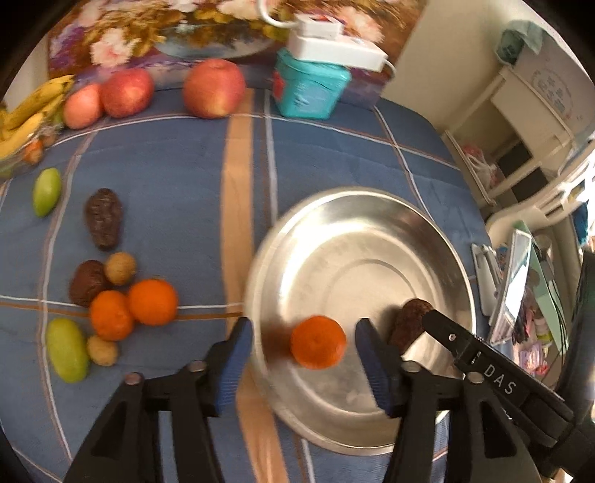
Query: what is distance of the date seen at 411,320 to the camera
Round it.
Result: About 18 cm.
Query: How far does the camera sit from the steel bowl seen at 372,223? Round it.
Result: About 22 cm.
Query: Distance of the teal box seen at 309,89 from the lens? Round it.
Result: About 22 cm.
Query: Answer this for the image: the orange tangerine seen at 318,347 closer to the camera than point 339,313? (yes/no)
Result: Yes.
